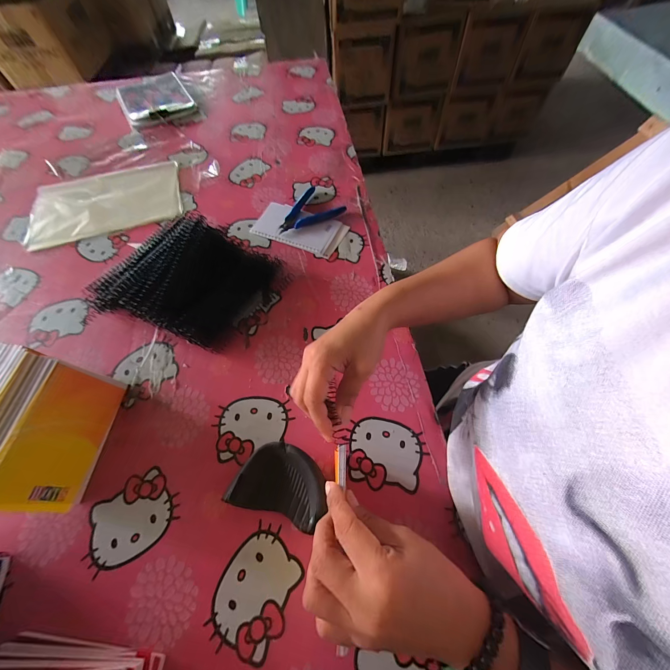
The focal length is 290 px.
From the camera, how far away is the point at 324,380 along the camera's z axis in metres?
0.247

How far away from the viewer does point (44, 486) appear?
27.9 centimetres

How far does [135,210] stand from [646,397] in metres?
0.690

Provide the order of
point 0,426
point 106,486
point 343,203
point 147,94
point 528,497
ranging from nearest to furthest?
point 528,497, point 0,426, point 106,486, point 343,203, point 147,94

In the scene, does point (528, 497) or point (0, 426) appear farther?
point (0, 426)

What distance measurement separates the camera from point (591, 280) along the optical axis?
7.23 inches

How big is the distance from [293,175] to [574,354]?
0.550 meters

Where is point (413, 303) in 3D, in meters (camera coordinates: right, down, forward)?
(0.080, -0.032, 0.294)

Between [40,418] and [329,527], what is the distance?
29.6cm

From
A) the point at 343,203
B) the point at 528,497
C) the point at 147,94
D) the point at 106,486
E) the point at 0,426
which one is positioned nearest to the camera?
the point at 528,497

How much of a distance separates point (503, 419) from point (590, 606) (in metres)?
0.103

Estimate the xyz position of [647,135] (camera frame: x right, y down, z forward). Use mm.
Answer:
(907, -578, 838)

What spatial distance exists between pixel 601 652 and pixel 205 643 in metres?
0.289

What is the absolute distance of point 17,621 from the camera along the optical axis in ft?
0.849

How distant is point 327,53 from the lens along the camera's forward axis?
4.524 feet

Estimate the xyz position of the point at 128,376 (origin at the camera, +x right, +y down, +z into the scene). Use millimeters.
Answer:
(-265, 53, 370)

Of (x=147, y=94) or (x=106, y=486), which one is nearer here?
(x=106, y=486)

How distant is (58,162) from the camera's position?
0.599 metres

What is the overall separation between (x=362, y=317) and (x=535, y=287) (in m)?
0.178

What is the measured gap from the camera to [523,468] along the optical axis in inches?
7.78

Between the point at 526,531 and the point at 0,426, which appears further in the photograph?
the point at 0,426

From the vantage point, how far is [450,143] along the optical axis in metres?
1.819

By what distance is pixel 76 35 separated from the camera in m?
1.263
